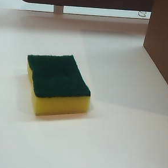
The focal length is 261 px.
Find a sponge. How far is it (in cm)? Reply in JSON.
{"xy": [59, 84], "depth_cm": 33.3}
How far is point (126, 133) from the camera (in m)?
0.32
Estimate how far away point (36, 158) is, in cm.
27.1
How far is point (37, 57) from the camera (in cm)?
37.7
